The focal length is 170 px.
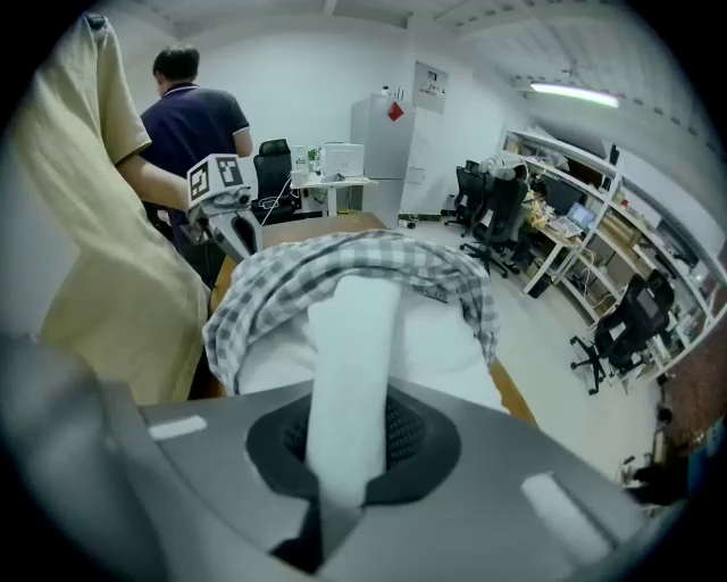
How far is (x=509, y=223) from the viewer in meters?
1.044

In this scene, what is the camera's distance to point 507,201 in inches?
37.60
